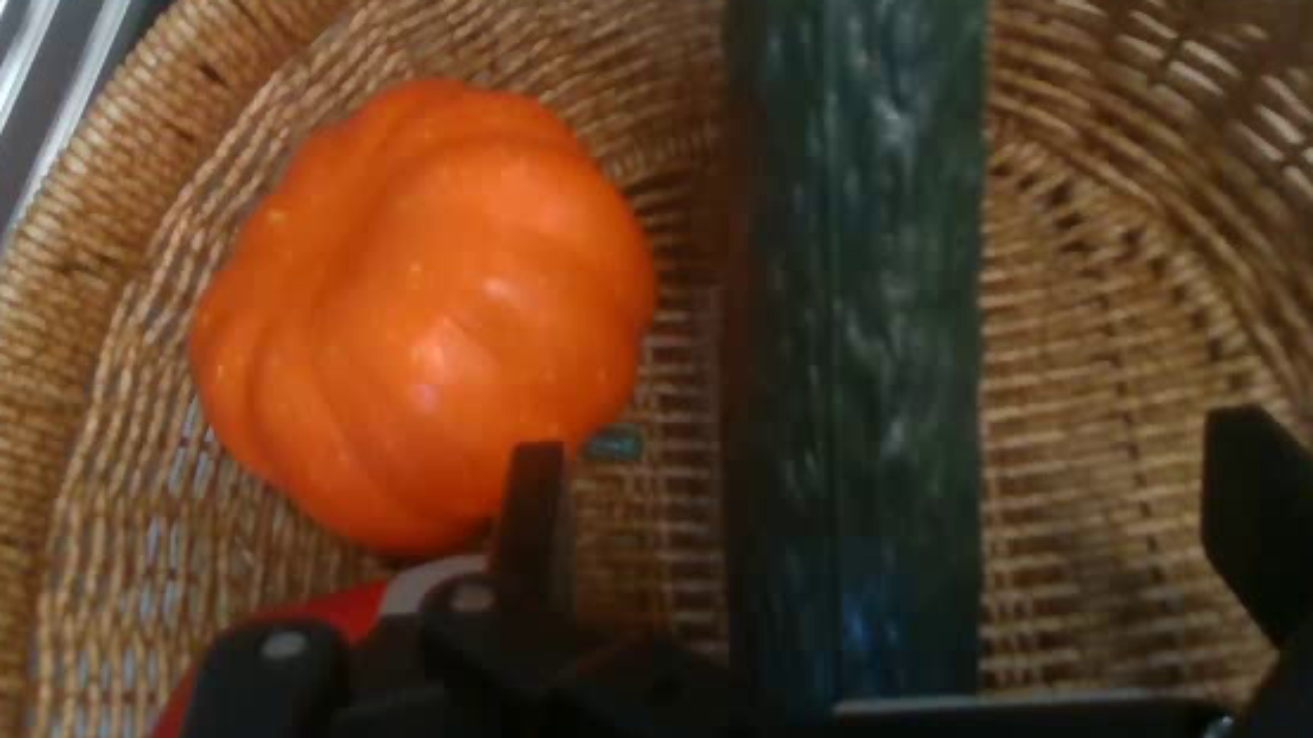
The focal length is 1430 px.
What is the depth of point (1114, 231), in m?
0.248
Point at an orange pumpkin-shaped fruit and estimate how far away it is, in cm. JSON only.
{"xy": [426, 307], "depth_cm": 20.6}
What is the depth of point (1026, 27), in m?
0.252
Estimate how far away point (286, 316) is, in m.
0.216
